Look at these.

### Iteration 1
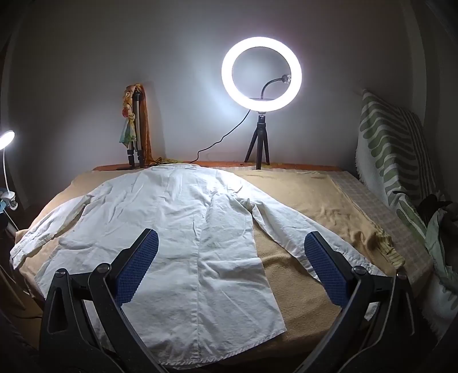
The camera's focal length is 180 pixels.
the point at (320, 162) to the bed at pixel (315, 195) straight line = 12.8 inches.
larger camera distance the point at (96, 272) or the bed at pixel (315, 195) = The bed at pixel (315, 195).
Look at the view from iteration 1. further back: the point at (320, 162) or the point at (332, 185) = The point at (320, 162).
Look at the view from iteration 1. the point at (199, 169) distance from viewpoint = 23.3 inches.

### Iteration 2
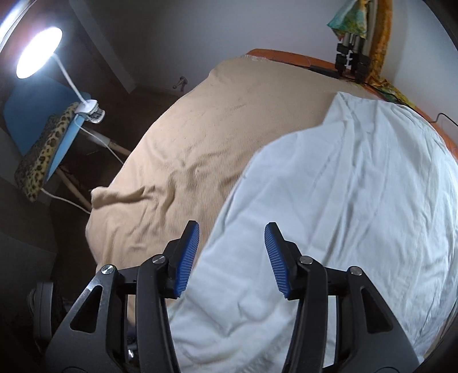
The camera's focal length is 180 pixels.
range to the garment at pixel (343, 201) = 6.6 inches.
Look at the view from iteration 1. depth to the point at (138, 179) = 20.5 inches.

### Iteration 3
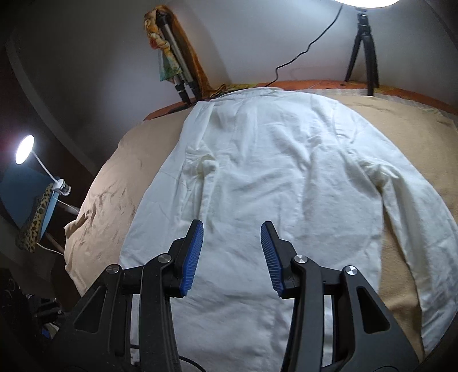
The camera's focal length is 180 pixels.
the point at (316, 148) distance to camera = 8.2 inches.

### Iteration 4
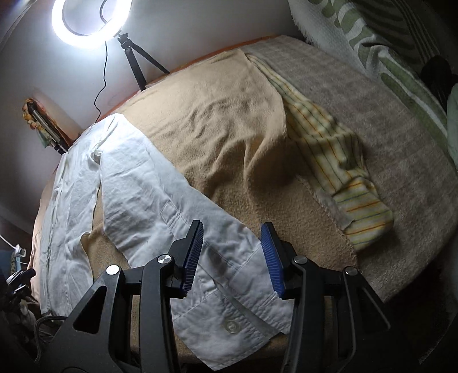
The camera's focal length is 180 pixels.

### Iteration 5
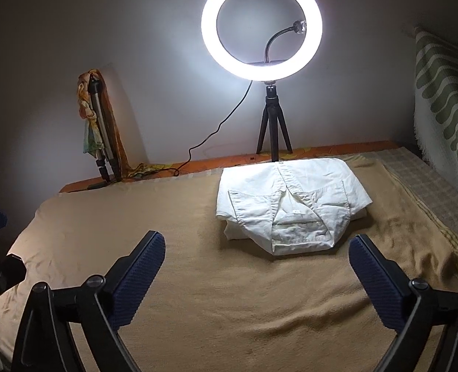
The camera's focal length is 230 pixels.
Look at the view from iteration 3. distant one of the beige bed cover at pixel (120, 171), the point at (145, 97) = The point at (145, 97).
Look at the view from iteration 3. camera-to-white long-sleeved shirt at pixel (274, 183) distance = 8.5 inches.
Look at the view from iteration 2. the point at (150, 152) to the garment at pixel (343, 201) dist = 11.7 inches.
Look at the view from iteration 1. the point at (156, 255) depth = 10.9 inches.
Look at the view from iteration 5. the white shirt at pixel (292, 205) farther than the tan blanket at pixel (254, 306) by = 4.6 inches.
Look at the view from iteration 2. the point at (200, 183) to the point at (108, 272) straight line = 6.8 inches.
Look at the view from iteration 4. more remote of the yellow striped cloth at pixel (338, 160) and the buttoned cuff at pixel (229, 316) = The yellow striped cloth.
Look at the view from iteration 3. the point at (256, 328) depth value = 4.7 inches.
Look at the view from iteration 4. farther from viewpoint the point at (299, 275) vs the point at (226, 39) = The point at (226, 39).
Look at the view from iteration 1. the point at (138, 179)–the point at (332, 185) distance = 25.9 inches.
